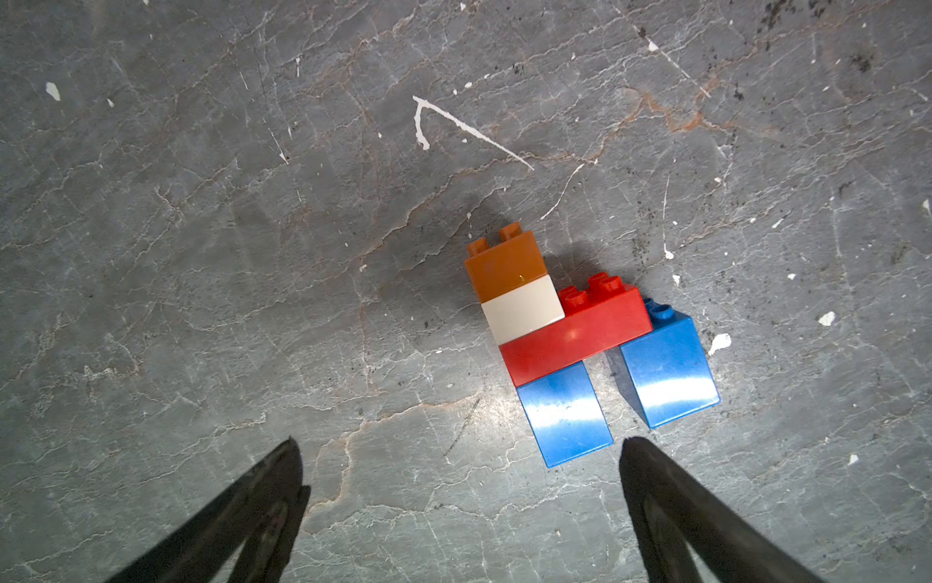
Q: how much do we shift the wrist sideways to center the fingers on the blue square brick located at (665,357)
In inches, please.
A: Right by 3.3 inches
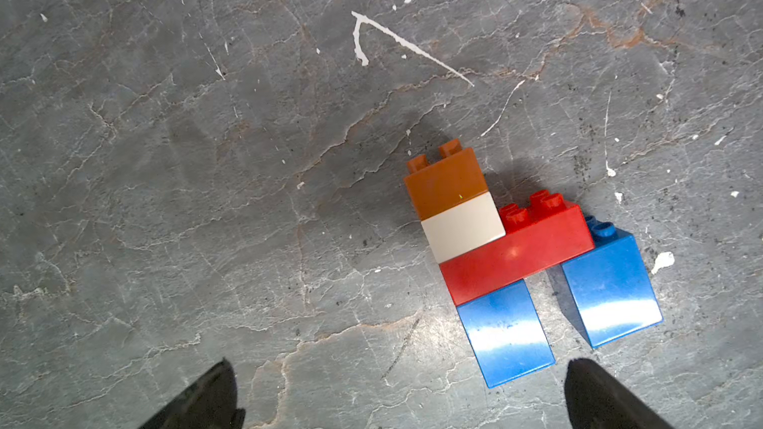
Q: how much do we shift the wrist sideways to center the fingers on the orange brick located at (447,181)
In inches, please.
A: Right by 0.7 inches
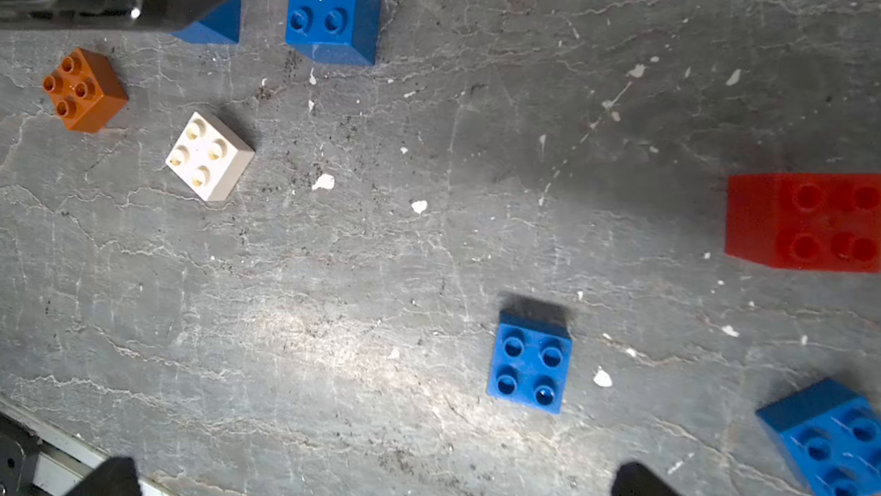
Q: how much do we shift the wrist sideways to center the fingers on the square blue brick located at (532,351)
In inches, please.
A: Right by 2.5 inches
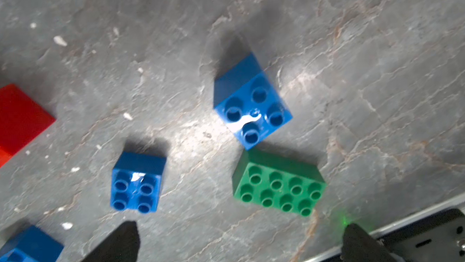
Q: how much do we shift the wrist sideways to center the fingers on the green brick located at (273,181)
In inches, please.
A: Right by 0.8 inches
